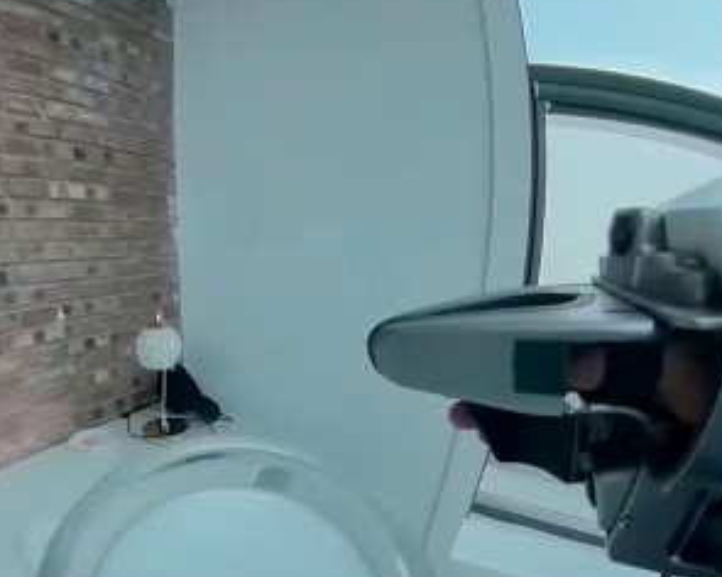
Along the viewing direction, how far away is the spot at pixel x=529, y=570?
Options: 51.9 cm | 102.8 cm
102.8 cm
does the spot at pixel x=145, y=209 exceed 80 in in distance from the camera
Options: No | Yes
No
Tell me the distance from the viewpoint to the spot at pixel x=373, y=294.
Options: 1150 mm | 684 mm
1150 mm
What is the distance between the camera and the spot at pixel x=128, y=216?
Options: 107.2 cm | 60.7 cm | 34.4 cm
107.2 cm
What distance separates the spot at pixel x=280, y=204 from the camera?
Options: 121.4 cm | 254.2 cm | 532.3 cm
121.4 cm
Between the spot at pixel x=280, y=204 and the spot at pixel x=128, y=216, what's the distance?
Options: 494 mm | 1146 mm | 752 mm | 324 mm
494 mm
